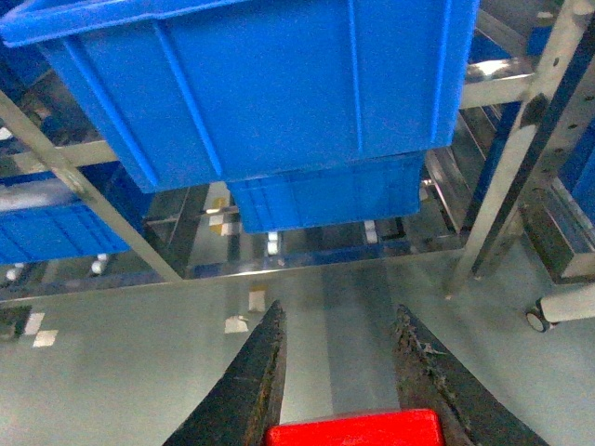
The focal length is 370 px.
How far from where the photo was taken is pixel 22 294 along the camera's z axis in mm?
914

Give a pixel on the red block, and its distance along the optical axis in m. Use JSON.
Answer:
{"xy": [353, 429], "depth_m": 0.065}

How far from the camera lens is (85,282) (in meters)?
0.912

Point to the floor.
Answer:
(353,306)

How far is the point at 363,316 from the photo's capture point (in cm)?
100.2

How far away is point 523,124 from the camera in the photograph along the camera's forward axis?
1.830 feet

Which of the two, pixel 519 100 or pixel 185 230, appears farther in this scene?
pixel 185 230

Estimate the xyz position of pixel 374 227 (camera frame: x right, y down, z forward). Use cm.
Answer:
(17.3, -0.7, 91.6)

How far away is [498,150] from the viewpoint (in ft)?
2.046

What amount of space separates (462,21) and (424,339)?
27.3cm

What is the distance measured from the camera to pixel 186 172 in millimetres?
370

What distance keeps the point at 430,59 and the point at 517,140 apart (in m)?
0.381

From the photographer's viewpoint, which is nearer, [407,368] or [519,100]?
[407,368]

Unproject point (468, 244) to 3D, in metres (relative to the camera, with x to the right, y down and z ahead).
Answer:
(0.359, 0.033, 0.812)

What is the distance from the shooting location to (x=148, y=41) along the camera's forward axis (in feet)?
0.885

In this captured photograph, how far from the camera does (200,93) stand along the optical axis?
306 millimetres

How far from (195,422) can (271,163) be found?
0.317 metres

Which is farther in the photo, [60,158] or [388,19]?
[60,158]
